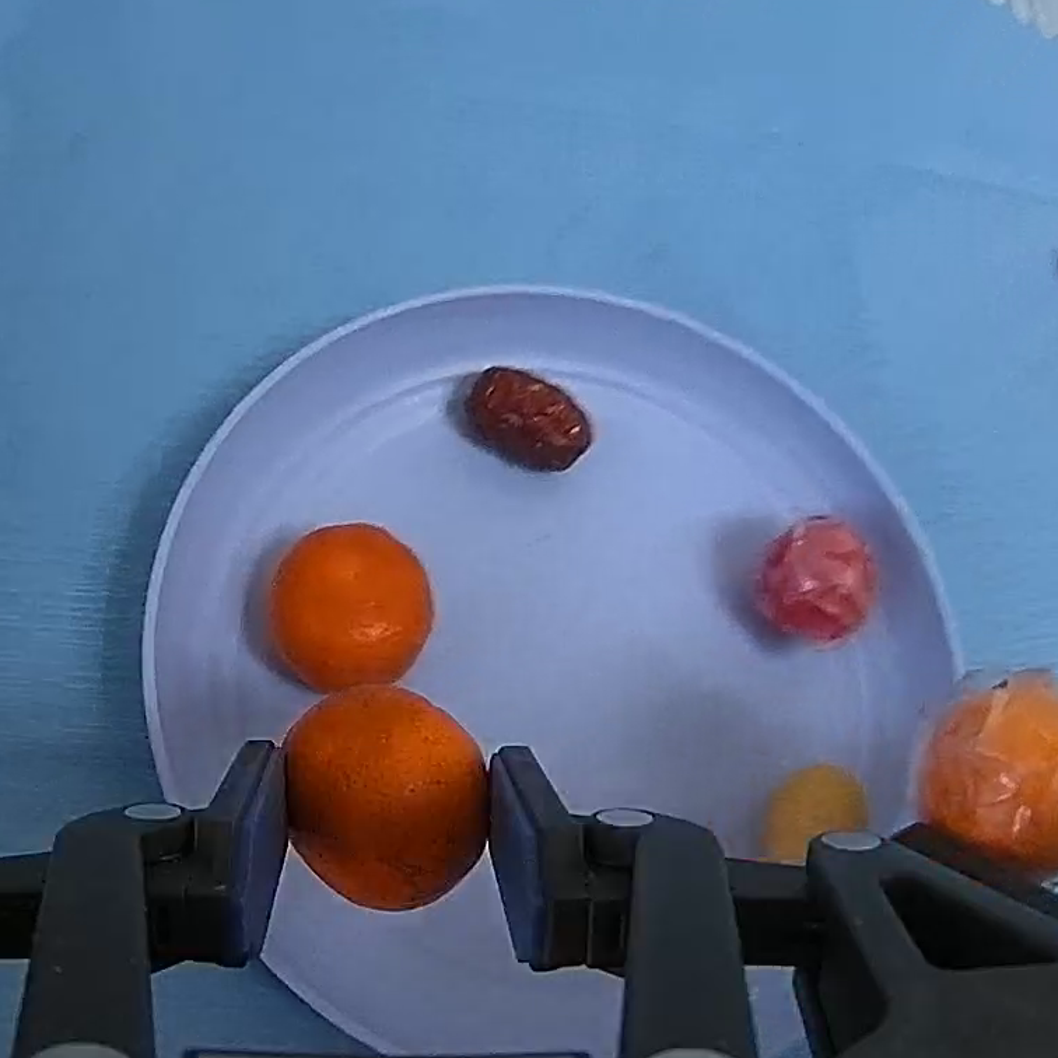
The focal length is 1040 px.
**Is the plate seen at (598, 633) positioned on the right or on the left of the small orange fruit seen at (379, 778), as seen in the image?**
right

**Which is it for the dark red date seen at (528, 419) to reach the small orange fruit seen at (379, 778): farther from the camera, or closer to it?**
closer

**Answer farther or closer: relative to the camera, which way must the plate seen at (598, 633) move to reach the small orange fruit seen at (379, 778)?**
closer

**Is the dark red date narrow enough for the robot's fingers, which open to 5 cm?**
yes

**vertically in the picture, does the plate seen at (598, 633) go down or up to reach the dark red date?**
up

